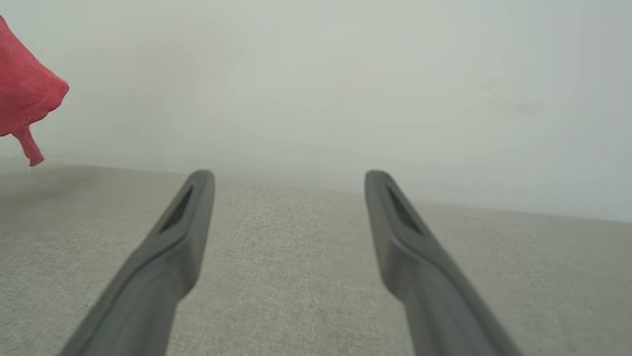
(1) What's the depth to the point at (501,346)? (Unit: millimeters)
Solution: approx. 64 millimeters
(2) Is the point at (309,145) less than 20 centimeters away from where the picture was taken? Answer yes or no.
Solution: no
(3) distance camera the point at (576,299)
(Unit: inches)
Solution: approx. 11.1 inches
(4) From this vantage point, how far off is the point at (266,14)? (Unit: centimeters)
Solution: approx. 49.8 centimeters
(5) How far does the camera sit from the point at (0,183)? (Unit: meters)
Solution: approx. 0.407 meters
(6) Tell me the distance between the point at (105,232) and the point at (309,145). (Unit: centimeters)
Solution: approx. 31.9 centimeters
